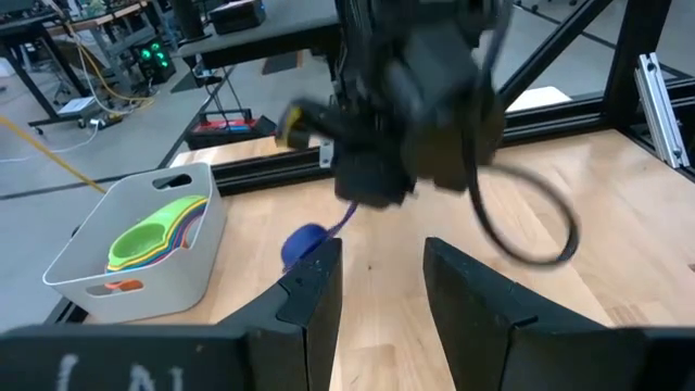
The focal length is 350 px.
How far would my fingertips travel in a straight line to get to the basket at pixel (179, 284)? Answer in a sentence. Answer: I'd put it at 32 cm.
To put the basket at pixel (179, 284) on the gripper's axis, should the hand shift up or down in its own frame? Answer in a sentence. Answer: It's down.
